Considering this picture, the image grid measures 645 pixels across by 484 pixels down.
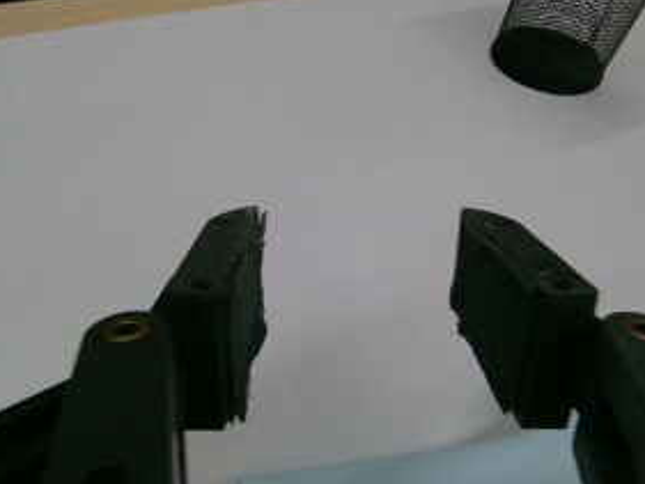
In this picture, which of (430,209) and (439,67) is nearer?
(430,209)

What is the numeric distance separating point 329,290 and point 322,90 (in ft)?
0.52

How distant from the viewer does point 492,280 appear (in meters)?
0.09

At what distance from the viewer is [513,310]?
0.09 m

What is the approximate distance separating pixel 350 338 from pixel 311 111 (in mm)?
160

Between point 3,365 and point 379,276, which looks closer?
point 3,365

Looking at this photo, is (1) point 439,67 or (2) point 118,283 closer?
(2) point 118,283

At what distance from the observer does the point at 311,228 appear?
0.817 feet

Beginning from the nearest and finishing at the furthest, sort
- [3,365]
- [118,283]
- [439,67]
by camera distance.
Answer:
[3,365] < [118,283] < [439,67]

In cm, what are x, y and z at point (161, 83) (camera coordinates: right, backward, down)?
(-10.2, -31.7, -10.0)

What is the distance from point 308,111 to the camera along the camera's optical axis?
311 mm

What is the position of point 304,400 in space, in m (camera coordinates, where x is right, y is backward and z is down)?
(-0.007, -0.192, 0.061)

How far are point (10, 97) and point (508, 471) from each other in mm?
326

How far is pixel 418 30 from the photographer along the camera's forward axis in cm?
39.3

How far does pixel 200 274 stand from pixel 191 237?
161 mm

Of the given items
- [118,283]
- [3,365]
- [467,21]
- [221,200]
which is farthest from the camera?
[467,21]

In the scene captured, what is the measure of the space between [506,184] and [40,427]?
264 millimetres

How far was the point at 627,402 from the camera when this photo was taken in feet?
0.20

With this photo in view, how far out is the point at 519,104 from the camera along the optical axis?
338mm

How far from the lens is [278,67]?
34.1 centimetres

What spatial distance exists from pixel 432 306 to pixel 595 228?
4.40 inches

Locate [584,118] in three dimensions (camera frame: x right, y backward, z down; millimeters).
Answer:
(176, -334, -84)

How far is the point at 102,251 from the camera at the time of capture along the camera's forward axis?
0.23 meters
